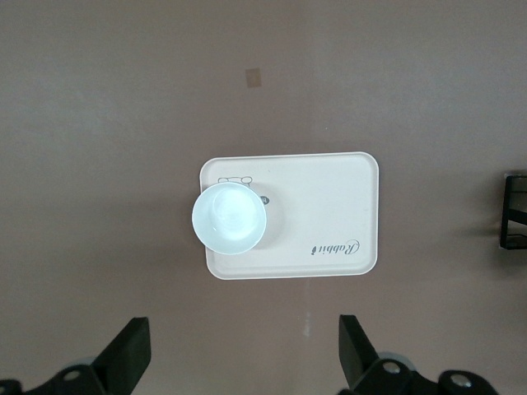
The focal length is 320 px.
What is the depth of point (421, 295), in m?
0.59
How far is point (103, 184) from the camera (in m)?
0.56
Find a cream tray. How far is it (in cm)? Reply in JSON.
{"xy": [329, 206], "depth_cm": 56.2}
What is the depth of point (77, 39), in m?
0.52
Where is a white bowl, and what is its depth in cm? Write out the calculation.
Position in the image: (229, 217)
Edges: (192, 218), (266, 218)
Apparent size = 266 - 192 = 74 px
Physical size ~ 11.9 cm
Depth = focal length * physical size / apparent size = 320 * 11.9 / 74 = 51.5 cm
